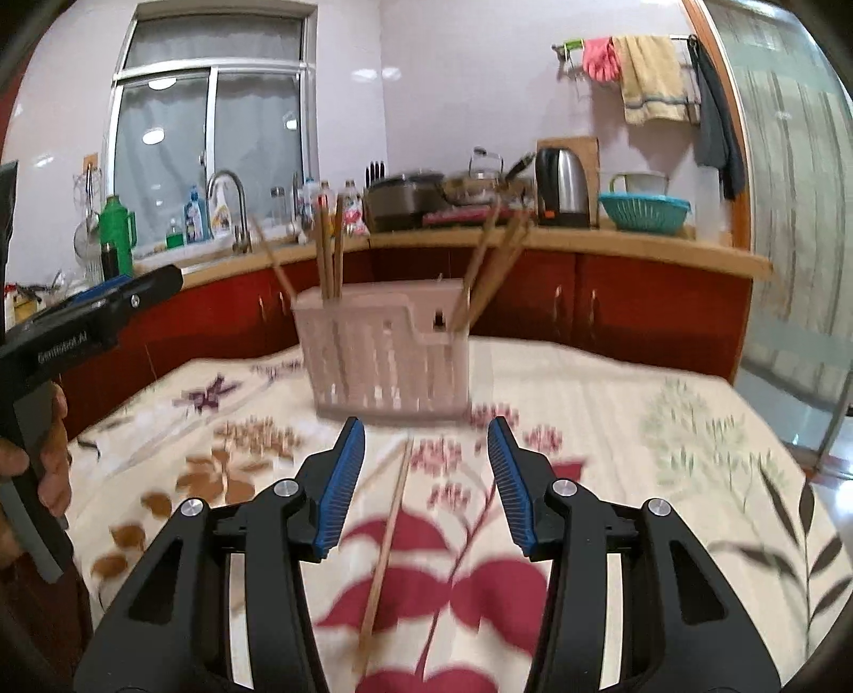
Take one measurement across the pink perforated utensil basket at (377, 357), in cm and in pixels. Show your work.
True span ≈ 15.3 cm
Opposite edges: (377, 283), (385, 420)
Apparent span = √((385 - 377)² + (420 - 283)²) = 137 px
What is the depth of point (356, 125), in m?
1.488
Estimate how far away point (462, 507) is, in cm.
24.2
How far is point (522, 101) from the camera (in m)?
1.034
